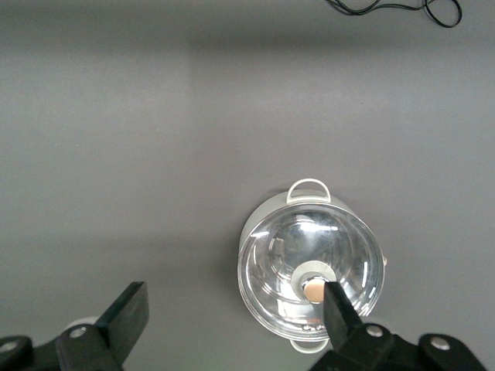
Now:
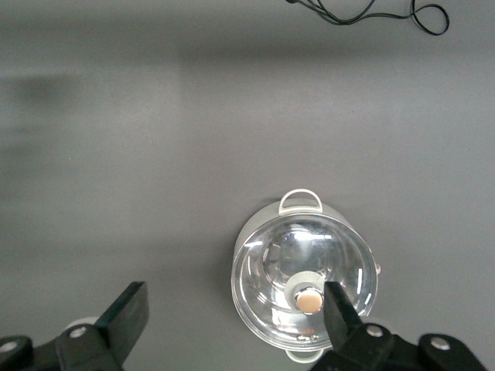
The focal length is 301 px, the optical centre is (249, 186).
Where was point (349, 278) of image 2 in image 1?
[356, 269]
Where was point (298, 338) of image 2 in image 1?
[303, 328]
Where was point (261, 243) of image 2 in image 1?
[268, 233]
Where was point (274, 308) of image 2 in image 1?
[279, 299]
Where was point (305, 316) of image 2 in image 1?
[312, 306]
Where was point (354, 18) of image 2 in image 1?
[366, 8]
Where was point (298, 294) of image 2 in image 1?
[305, 283]
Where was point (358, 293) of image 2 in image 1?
[363, 285]
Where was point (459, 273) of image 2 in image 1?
[464, 268]
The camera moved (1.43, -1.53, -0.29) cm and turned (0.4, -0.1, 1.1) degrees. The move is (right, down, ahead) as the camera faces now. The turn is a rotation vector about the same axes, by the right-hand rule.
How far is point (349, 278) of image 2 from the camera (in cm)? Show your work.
Match in image 1: (356, 269)
Lens distortion: small
With the camera's turn undone = (356, 269) rotated by (-0.4, 0.1, -1.1) degrees = (358, 269)
Parallax in x = 358 - 349 = 9 px, too small to triangulate
Depth by eye ≈ 55.4 cm
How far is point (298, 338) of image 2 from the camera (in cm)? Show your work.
Match in image 1: (303, 328)
Lens distortion: small
With the camera's turn undone = (303, 328) rotated by (-0.4, 0.1, -1.1) degrees = (306, 330)
Parallax in x = 306 - 298 = 8 px, too small to triangulate
Depth by eye ≈ 48.8 cm
